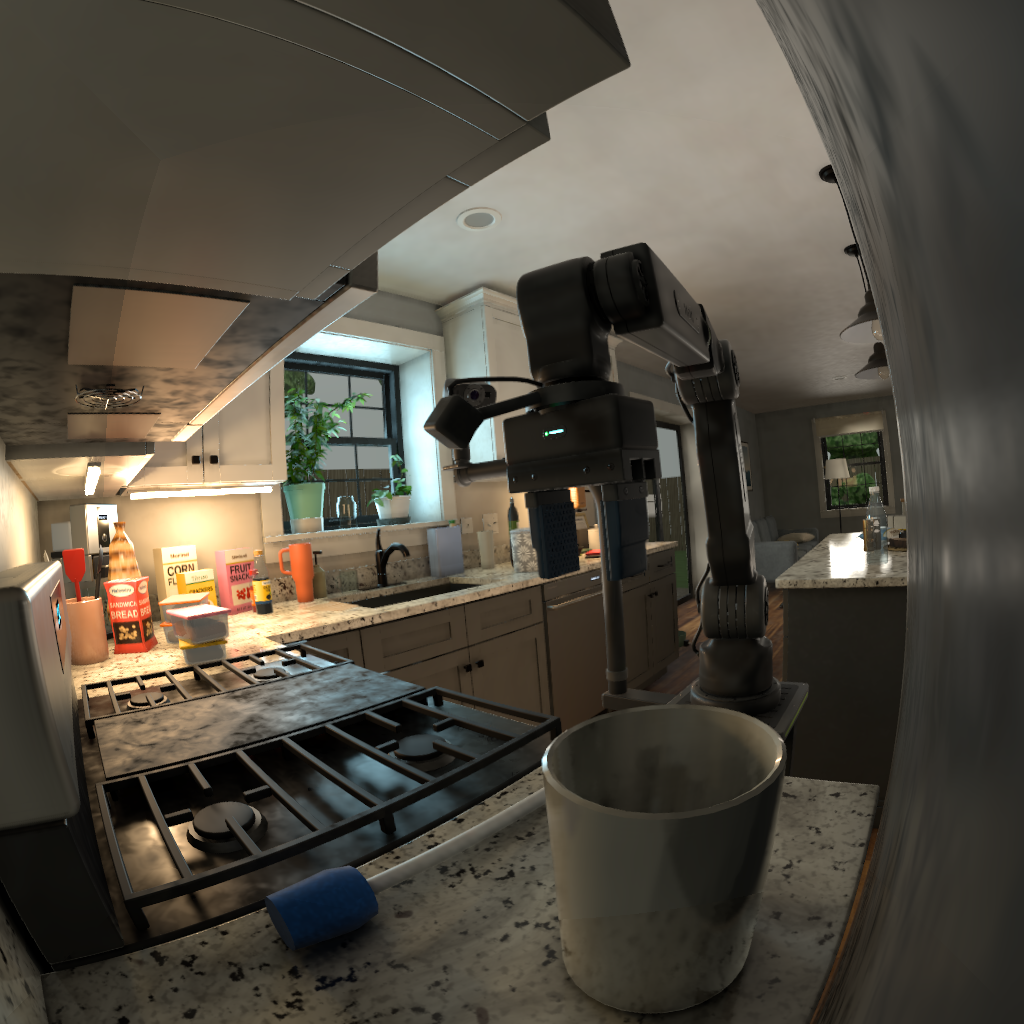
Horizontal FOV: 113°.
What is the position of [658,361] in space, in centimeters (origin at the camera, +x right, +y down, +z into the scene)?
(127.9, -131.4, 429.2)

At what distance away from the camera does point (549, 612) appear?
7.529 feet

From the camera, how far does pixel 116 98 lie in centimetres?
11.5

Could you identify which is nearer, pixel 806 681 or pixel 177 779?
pixel 177 779

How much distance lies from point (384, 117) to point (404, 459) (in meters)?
2.755

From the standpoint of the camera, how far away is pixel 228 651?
3.795 feet

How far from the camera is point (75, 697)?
670mm

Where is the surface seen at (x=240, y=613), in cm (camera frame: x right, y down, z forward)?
(-101.2, 37.8, 173.5)

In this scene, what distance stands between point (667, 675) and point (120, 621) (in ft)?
10.425

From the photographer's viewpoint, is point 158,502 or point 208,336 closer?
point 208,336

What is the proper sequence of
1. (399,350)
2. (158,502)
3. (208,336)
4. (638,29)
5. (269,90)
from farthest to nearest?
(399,350)
(158,502)
(638,29)
(208,336)
(269,90)

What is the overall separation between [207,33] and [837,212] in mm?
2511

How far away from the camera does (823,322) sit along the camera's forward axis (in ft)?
10.463

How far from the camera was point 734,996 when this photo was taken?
7.49 inches

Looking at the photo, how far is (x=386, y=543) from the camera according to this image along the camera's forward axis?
7.902ft

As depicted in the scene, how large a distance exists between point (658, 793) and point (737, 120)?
1.829 metres

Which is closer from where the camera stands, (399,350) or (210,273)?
(210,273)

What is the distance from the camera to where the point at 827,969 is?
187mm

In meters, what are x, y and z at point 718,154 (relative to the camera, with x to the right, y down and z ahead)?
(0.728, -1.260, 1.432)

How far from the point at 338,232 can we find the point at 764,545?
601.6 cm

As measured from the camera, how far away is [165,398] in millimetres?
617

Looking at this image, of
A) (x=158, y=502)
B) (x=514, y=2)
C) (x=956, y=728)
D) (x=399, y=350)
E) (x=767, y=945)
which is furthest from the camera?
(x=399, y=350)

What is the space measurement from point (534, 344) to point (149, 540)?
6.122 ft
